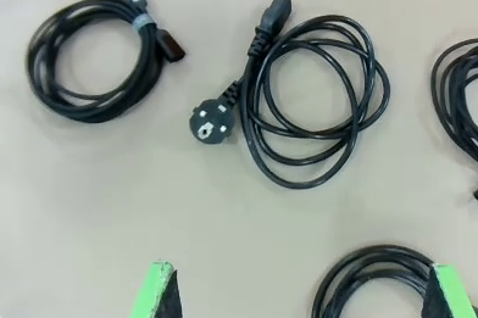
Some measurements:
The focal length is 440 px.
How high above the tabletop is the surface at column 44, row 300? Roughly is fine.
0 in.
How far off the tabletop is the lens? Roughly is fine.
15 in.
